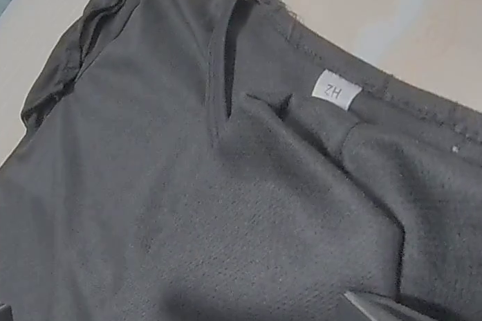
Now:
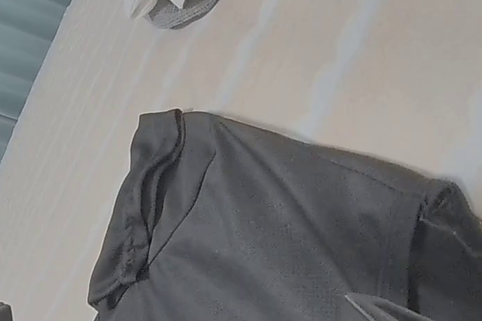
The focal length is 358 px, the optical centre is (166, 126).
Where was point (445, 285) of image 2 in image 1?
[255, 36]
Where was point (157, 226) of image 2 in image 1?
[89, 53]
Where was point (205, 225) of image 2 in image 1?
[123, 42]
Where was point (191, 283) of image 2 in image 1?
[102, 83]
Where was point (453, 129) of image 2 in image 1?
out of view
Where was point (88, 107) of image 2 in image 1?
[58, 2]
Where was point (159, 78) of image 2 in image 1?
out of view
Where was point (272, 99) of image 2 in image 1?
out of view
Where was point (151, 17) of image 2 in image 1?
out of view
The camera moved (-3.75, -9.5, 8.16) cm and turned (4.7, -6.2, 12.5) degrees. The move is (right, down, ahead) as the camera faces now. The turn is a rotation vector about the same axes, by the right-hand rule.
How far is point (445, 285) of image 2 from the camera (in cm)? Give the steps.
Match in image 1: (255, 36)
Lens distortion: too large to triangulate
Estimated depth ≈ 9.4 cm
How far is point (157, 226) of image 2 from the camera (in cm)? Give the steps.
Match in image 1: (89, 53)
Lens distortion: small
Corrected for the turn = (89, 53) rotated by (-4.7, 6.2, -12.5) degrees = (119, 98)
Shift in y = 98 - 226 = -128 px
Pixels from centre = 98 - 126 = -28 px
Depth = (focal length × move down - pixels from centre × move ahead) / shift = (358 × (-9.5) - (-28) × 8.16) / (-128) = (-3401 - (-228.48)) / (-128) = -3172.52 / (-128) = 24.8 cm
